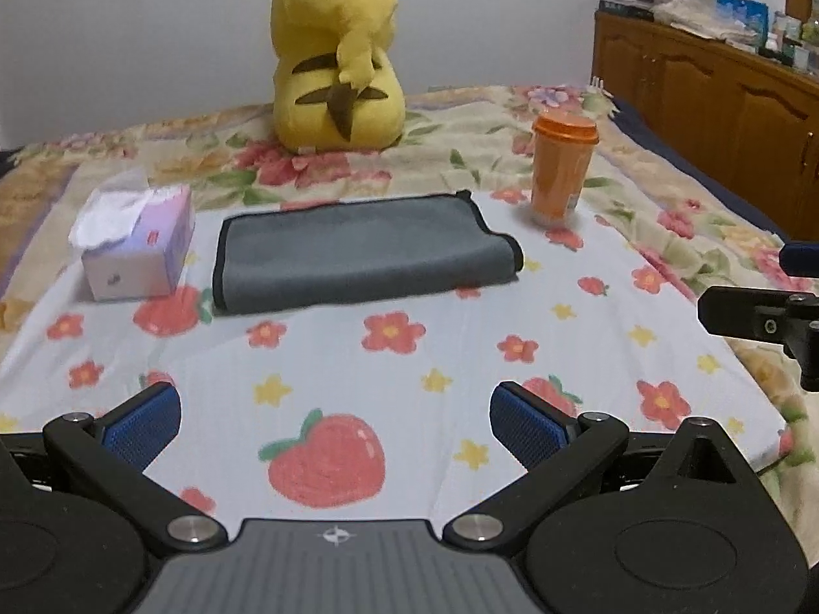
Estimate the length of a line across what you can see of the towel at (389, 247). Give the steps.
Actual size ≈ 30.2 cm
Edges: (214, 266), (511, 235)
Apparent size = √((511 - 214)² + (266 - 235)²) = 299 px
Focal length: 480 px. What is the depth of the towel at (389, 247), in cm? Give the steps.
Depth = focal length × actual size / apparent size = 480 × 30.2 / 299 = 48.5 cm
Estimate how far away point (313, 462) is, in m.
0.302
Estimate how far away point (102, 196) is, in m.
0.487
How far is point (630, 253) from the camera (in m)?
0.505
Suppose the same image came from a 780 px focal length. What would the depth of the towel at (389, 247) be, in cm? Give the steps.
Depth = focal length × actual size / apparent size = 780 × 30.2 / 299 = 78.8 cm
